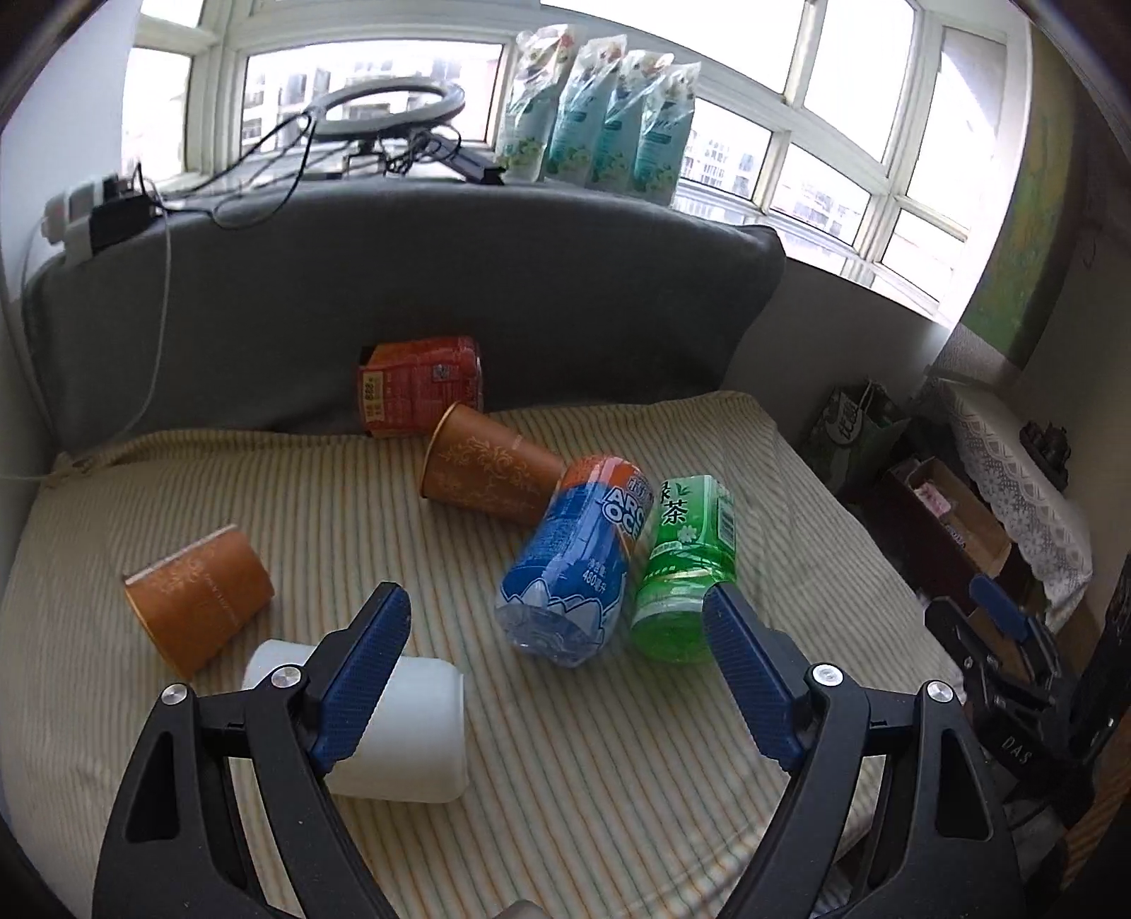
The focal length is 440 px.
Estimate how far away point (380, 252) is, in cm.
28.6
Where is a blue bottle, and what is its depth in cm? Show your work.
Pixel: (580, 559)
Opposite edges: (532, 535), (627, 582)
Apparent size = √((627 − 532)² + (582 − 535)²) = 106 px
Physical size ≈ 5.8 cm
Distance from the camera = focal length × physical size / apparent size = 440 × 5.8 / 106 = 24.1 cm
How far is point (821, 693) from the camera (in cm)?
6.6
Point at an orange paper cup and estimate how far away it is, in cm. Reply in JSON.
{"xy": [198, 609], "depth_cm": 16.0}
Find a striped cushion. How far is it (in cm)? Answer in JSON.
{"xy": [601, 778], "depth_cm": 18.9}
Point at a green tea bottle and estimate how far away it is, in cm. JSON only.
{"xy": [686, 566], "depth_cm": 23.1}
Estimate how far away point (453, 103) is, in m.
0.422
